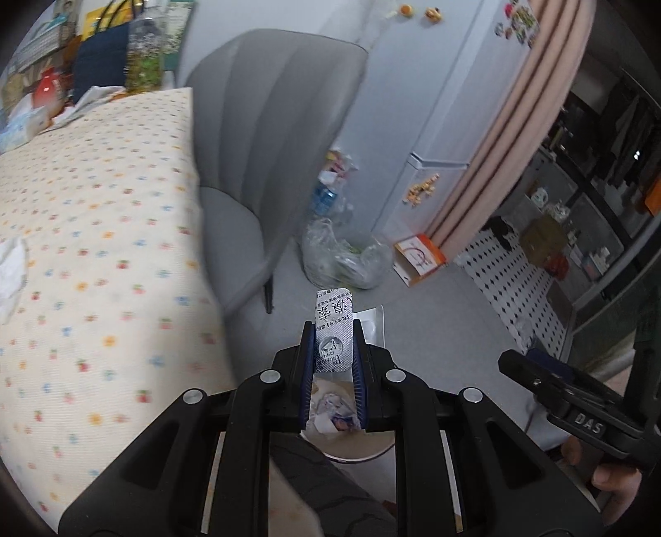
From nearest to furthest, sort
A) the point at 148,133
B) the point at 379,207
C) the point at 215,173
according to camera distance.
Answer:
the point at 148,133 → the point at 215,173 → the point at 379,207

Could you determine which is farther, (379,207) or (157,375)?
(379,207)

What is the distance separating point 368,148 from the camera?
976 millimetres

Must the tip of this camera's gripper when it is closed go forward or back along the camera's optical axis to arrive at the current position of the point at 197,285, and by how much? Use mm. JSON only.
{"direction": "forward", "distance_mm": 23}

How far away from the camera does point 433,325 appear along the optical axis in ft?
3.672

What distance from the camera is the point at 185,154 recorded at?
0.239 meters

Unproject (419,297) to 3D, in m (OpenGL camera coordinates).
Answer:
(0.442, -0.162, -1.204)

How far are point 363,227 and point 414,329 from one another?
0.518 metres

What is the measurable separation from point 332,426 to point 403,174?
33.99 inches

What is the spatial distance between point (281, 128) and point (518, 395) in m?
1.579

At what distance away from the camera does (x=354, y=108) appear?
950 mm

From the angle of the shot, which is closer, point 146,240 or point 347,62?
point 146,240

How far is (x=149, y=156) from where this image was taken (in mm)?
206

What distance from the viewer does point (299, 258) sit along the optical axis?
3.748ft

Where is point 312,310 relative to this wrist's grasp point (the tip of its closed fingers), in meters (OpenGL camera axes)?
(-0.069, -0.149, -0.868)

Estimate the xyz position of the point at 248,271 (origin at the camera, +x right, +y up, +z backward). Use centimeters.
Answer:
(-17.1, -1.5, -51.0)

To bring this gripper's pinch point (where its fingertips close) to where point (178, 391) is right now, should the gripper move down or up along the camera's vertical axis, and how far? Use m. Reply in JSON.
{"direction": "down", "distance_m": 0.030}

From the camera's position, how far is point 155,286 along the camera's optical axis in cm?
13.0

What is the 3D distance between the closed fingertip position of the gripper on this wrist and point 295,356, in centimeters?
4.1

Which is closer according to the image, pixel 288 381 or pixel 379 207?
pixel 288 381

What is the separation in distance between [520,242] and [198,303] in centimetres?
277.8

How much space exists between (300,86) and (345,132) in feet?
2.233

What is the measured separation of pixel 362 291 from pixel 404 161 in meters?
0.584

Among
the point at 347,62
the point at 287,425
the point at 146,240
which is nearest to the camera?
the point at 287,425

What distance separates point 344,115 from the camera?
373mm

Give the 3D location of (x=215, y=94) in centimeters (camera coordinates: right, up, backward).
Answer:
(-28.7, 42.3, -48.2)

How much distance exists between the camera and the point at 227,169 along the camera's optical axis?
604 mm
